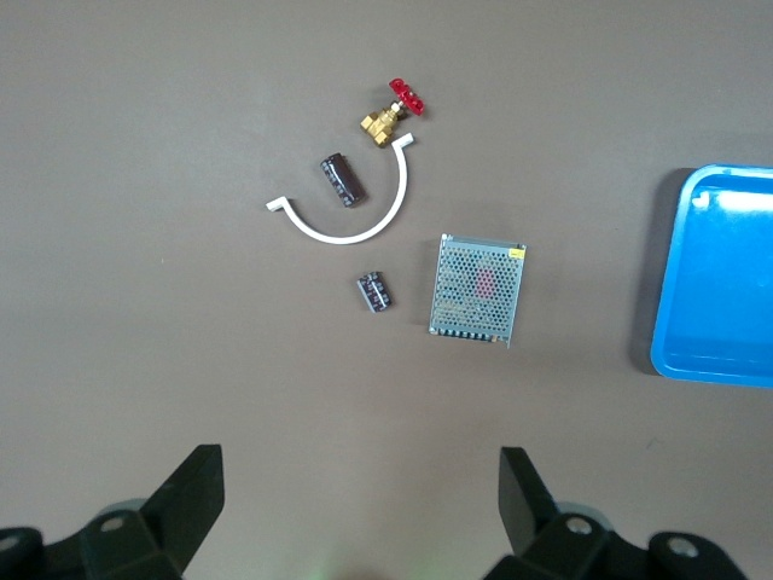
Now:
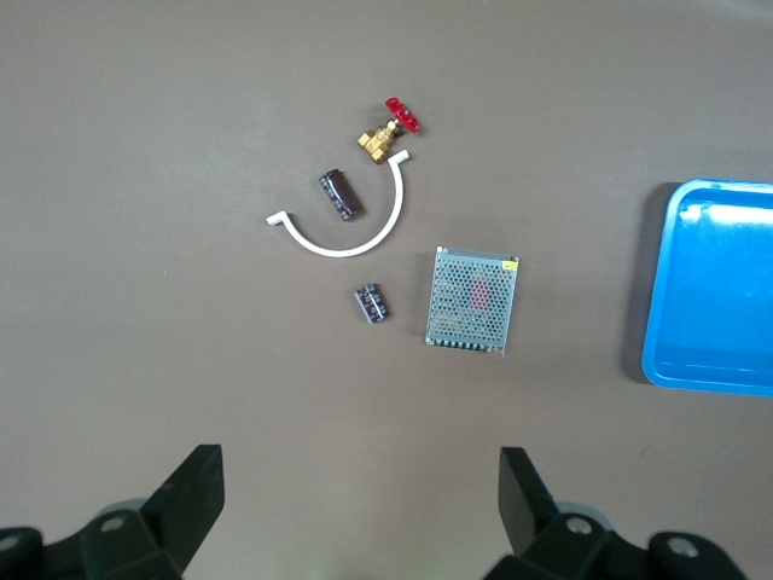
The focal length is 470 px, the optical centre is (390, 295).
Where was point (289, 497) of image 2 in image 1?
[289, 488]
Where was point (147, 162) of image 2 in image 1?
[143, 145]
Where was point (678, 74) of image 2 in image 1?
[694, 54]
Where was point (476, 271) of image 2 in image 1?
[482, 259]
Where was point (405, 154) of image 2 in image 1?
[409, 137]
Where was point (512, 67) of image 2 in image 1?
[521, 47]
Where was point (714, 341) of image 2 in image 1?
[725, 332]
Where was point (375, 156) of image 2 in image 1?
[378, 140]
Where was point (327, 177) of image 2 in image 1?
[329, 161]
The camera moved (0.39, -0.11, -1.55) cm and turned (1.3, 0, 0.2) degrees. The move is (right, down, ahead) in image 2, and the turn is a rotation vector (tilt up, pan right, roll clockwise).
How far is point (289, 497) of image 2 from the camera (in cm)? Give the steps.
Same point in image 1: (289, 488)
Lens distortion: small
Corrected for the turn = (289, 488) rotated by (-1.3, 0, -0.2) degrees = (289, 501)
Shift in y = 501 - 497 = 4 px, too small to triangulate
Depth ≈ 67.9 cm
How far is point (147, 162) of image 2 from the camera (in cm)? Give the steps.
Same point in image 1: (143, 145)
Lens distortion: small
Corrected for the turn = (143, 145) rotated by (-1.3, 0, -0.2) degrees = (144, 158)
Shift in y = 158 - 162 = -4 px, too small to triangulate
Depth ≈ 61.5 cm
